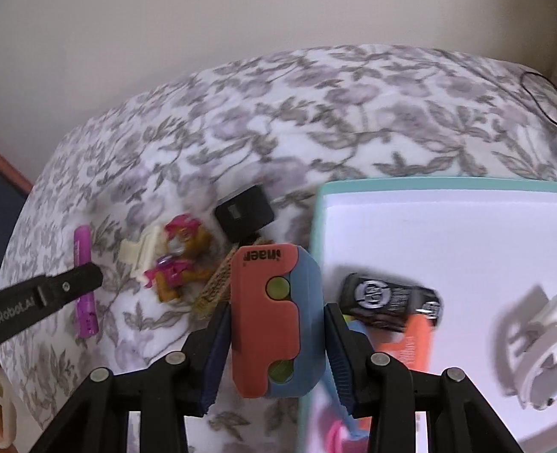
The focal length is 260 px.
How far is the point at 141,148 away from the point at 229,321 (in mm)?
352

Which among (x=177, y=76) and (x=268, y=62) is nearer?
(x=268, y=62)

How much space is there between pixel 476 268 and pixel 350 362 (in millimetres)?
149

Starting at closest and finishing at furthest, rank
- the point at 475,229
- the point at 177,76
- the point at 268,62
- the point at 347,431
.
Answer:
1. the point at 347,431
2. the point at 475,229
3. the point at 268,62
4. the point at 177,76

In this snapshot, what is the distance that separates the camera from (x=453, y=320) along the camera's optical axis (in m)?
0.144

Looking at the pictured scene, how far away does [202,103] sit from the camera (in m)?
0.360

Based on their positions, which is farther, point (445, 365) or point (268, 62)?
point (268, 62)

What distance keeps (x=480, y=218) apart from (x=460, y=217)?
2.0 centimetres

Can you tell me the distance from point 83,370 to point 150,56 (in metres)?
0.560

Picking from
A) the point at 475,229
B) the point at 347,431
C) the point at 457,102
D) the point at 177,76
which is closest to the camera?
the point at 347,431

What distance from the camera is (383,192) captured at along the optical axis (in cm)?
19.0

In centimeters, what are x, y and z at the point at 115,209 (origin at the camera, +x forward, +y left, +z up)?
(30.2, 21.6, 2.5)

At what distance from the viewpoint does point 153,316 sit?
212mm

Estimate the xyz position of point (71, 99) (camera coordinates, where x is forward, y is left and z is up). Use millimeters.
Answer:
(498, 572, 365)

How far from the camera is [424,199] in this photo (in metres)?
0.188

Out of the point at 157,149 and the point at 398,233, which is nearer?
the point at 398,233

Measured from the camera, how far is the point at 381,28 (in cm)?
31.6

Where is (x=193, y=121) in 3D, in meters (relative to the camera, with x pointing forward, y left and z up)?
(0.338, 0.120, 0.150)

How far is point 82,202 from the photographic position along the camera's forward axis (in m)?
0.349

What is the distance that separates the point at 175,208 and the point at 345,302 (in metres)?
0.200

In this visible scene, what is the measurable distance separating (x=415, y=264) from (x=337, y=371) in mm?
119

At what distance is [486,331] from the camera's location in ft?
0.432

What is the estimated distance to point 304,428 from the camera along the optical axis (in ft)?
0.403
